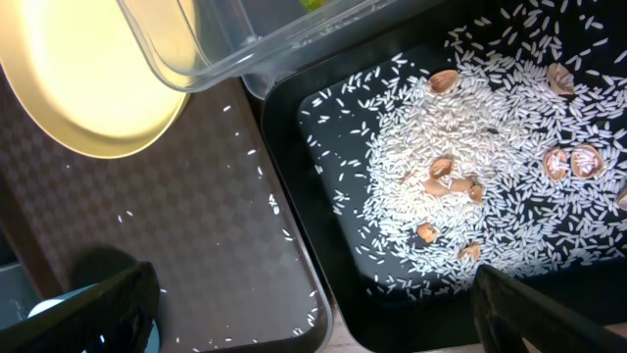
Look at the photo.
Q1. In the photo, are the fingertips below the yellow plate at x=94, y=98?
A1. yes

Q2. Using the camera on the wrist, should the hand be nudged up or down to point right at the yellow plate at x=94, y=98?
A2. up

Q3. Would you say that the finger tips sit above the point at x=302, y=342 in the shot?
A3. yes

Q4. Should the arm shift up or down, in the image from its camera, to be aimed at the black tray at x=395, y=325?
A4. down

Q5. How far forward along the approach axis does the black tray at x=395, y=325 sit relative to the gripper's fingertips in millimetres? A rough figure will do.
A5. 88 mm

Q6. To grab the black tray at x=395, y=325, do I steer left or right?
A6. right

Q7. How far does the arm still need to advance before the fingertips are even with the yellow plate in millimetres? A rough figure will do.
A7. 192 mm

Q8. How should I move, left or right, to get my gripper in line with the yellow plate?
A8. left

